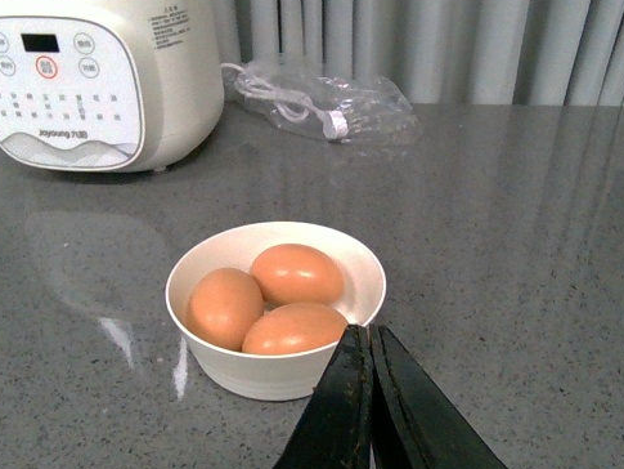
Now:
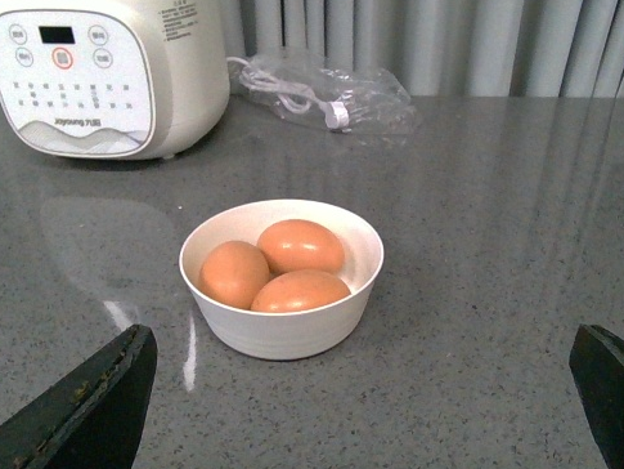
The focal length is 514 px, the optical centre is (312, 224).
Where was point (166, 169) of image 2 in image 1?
[157, 182]
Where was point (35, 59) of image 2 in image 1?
[18, 68]
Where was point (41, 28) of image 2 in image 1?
[24, 36]
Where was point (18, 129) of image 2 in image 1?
[1, 141]
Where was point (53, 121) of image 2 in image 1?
[37, 133]
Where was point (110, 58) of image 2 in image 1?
[96, 67]
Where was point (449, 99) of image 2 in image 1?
[451, 108]
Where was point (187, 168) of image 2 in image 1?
[179, 181]
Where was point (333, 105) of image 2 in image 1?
[332, 114]
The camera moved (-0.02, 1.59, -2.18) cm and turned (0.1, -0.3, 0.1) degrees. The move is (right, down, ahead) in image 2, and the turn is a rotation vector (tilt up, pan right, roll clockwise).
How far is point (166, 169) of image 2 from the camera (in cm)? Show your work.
Same point in image 1: (157, 182)
Lens distortion: small
Corrected for the turn = (157, 182) rotated by (-0.1, 0.3, -0.1) degrees = (160, 183)
Disparity in y = 183 - 169 = 14 px
Pixels from centre = 183 - 224 = -41 px
Depth = (focal length * move down - pixels from centre * move ahead) / disparity = (514 * 1.59 - (-41) * (-2.18)) / 14 = (817.26 - 89.38) / 14 = 727.88 / 14 = 52.0 cm
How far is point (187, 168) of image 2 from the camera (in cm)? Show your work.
Same point in image 1: (179, 181)
Lens distortion: small
Corrected for the turn = (179, 181) rotated by (-0.1, 0.3, -0.1) degrees = (182, 182)
Disparity in y = 182 - 168 = 14 px
Pixels from centre = 182 - 224 = -42 px
Depth = (focal length * move down - pixels from centre * move ahead) / disparity = (514 * 1.59 - (-42) * (-2.18)) / 14 = (817.26 - 91.56) / 14 = 725.7 / 14 = 51.8 cm
